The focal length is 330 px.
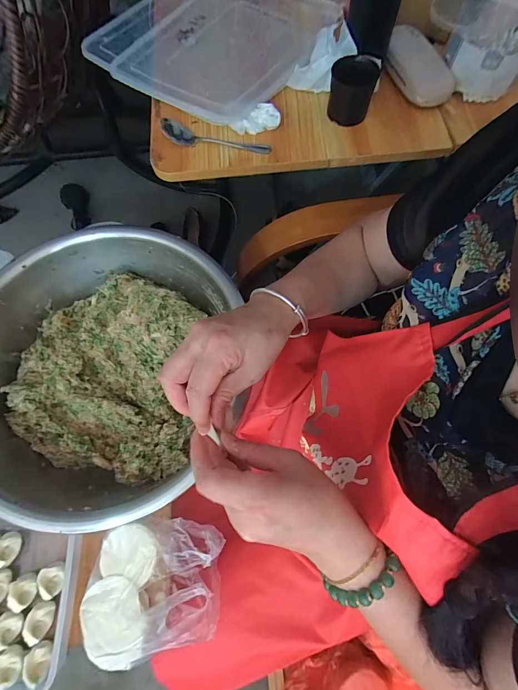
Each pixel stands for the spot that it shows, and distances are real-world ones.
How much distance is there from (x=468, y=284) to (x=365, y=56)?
40.1 cm

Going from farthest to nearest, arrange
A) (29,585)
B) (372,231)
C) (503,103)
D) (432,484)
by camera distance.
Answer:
(503,103)
(29,585)
(372,231)
(432,484)

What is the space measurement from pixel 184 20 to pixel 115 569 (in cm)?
86.5

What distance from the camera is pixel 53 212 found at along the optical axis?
1503 millimetres

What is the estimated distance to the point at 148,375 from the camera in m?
0.48

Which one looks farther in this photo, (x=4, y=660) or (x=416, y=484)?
(x=4, y=660)

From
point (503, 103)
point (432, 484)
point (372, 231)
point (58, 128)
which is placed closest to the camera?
point (432, 484)

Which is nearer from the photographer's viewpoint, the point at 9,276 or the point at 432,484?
the point at 432,484

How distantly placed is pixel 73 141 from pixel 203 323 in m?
1.67

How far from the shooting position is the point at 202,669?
44.0 cm

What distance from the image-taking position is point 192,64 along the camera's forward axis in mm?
516

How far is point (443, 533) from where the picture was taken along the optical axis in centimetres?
21.5

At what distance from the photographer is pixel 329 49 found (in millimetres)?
457

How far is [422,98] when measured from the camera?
0.46 meters

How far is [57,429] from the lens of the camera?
44.8 centimetres

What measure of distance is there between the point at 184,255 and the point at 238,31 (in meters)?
0.41

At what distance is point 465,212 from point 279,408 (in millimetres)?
348

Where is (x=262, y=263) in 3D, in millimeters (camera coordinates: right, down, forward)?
(7, -152, 610)

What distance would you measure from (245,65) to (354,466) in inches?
24.63

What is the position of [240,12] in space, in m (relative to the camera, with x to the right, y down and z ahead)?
(-0.031, -0.574, 0.563)

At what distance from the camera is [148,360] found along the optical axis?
1.593 ft

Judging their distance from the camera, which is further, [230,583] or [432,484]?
[230,583]

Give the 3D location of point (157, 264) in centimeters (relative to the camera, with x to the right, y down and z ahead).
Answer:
(-16.1, -12.7, 51.4)
